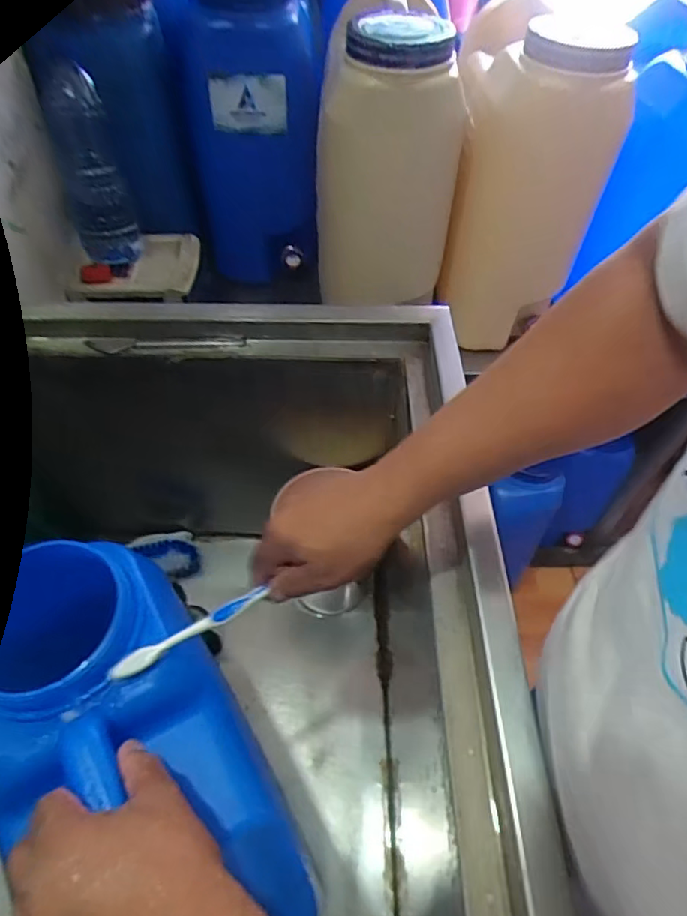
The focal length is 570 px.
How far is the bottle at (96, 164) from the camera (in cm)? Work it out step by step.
Endpoints: (56, 61), (119, 267)
True size ≈ 27.0 cm
Size in the image = √((119 - 56)² + (267 - 61)²) = 215 px
Distance = focal length · true size / size in the image = 570 · 27.0 / 215 = 71.6 cm
